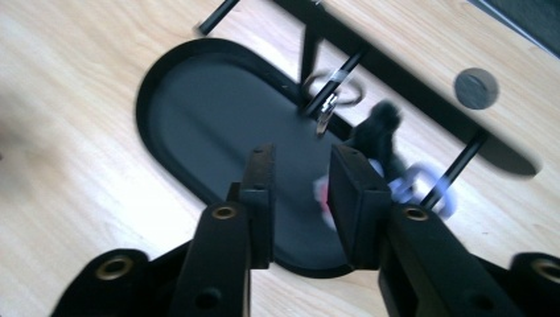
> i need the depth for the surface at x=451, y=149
Maybe 31.2 centimetres.
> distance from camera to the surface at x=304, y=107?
It's 30.2 centimetres away.
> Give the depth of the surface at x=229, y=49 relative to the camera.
The camera is 32.8 centimetres from the surface at x=229, y=49.
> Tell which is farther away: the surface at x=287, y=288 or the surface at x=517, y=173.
The surface at x=287, y=288 lies farther out.
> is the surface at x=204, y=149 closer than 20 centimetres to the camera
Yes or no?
No.
